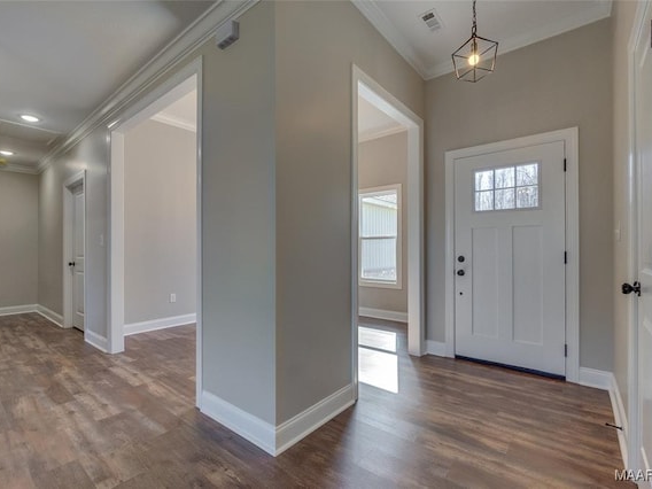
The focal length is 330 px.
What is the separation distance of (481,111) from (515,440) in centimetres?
286

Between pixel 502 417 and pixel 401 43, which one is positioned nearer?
pixel 502 417

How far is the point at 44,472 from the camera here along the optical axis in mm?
1730

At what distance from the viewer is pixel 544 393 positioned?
2.64 m

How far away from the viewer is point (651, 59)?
1337 mm

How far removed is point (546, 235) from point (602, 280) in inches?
20.8

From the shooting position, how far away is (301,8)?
6.80ft

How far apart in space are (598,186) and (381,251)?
3224 millimetres

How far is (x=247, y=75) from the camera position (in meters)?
2.09

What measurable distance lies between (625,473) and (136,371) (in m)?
3.66

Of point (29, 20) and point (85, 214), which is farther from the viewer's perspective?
point (85, 214)

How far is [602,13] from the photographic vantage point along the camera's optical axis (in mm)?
2705

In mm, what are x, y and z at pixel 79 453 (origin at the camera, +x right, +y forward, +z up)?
(-1417, 1879, -1205)

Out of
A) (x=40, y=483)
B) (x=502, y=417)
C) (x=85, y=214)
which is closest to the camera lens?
(x=40, y=483)

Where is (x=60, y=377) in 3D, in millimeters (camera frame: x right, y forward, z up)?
(-2493, 3061, -1242)

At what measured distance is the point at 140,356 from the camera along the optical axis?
3603 mm

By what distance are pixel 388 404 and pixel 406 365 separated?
883 millimetres

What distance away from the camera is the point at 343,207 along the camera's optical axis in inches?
96.0

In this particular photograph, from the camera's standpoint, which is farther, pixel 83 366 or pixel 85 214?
pixel 85 214

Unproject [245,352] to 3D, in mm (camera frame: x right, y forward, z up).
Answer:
(-513, 2079, -686)

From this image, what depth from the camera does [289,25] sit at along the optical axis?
200cm

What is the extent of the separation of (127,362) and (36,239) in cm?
503

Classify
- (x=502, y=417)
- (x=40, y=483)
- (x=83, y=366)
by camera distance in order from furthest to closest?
(x=83, y=366), (x=502, y=417), (x=40, y=483)
